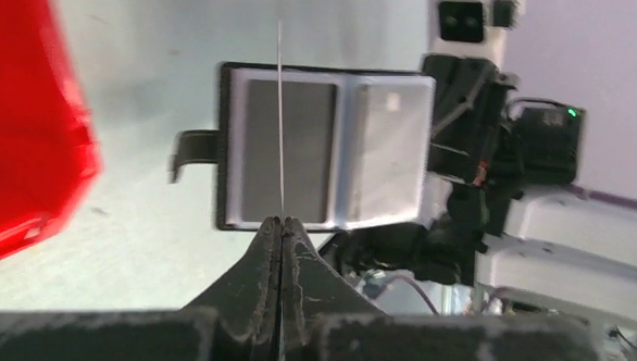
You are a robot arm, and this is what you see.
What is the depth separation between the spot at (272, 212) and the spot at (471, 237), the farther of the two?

About 25.9 cm.

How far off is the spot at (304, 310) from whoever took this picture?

About 7.7 cm.

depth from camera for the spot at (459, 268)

About 54.6 cm.

